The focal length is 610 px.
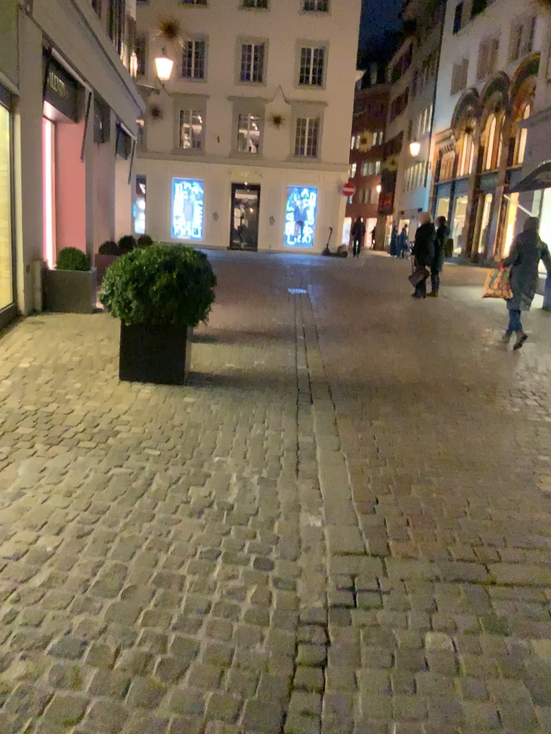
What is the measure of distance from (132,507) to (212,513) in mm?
354

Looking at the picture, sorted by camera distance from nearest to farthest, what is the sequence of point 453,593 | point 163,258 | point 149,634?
point 149,634
point 453,593
point 163,258

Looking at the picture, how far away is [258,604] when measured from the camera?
2.13 metres

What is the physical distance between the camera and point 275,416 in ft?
13.8

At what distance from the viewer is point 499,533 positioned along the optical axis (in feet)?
8.98

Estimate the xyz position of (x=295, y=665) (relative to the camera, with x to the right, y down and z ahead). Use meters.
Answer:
(0.06, 0.93, 1.87)

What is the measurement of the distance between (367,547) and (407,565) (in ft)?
0.62

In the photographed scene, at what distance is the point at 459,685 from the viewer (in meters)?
1.81

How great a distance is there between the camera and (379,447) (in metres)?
3.74

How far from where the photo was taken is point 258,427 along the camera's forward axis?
3969 millimetres

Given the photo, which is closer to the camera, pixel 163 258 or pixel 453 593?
pixel 453 593

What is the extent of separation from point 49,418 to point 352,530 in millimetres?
2006

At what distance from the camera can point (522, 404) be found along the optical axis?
4.74 m

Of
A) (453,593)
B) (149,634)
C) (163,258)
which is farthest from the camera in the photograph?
(163,258)

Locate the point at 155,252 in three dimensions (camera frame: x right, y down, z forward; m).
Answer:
(-0.88, -0.78, 4.49)

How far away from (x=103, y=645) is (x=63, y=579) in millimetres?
378

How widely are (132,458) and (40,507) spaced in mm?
685

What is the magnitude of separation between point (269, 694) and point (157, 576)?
0.65m

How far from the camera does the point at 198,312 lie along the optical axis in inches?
186

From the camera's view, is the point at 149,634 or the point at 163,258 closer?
the point at 149,634

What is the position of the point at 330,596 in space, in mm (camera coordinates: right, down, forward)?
(202, 864, 2227)

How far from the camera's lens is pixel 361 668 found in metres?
1.87
